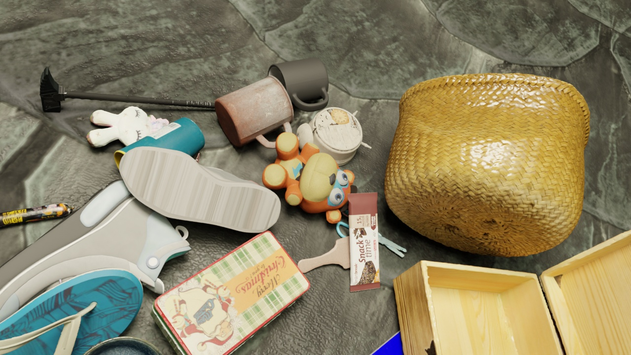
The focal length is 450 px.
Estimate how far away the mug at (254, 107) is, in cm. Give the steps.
Edge pixels: (223, 132), (291, 102)
Physical span across the view ≈ 12.5 cm
Span in the image = √((291 - 223)² + (132 - 102)²) = 74 px
Depth = focal length · physical span / span in the image = 450 · 12.5 / 74 = 76.0 cm
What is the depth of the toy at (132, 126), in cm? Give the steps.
Edge pixels: (88, 132), (169, 123)
Physical span across the view ≈ 13.0 cm
Span in the image = √((169 - 88)² + (132 - 123)²) = 81 px
Depth = focal length · physical span / span in the image = 450 · 13.0 / 81 = 72.2 cm
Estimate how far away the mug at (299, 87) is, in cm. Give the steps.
Edge pixels: (268, 74), (327, 74)
Physical span across the view ≈ 10.9 cm
Span in the image = 327 - 268 = 59 px
Depth = focal length · physical span / span in the image = 450 · 10.9 / 59 = 83.1 cm
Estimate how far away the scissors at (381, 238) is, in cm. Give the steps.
Edge pixels: (336, 227), (406, 251)
Physical span across the view ≈ 12.7 cm
Span in the image = √((406 - 336)² + (251 - 227)²) = 74 px
Depth = focal length · physical span / span in the image = 450 · 12.7 / 74 = 77.2 cm
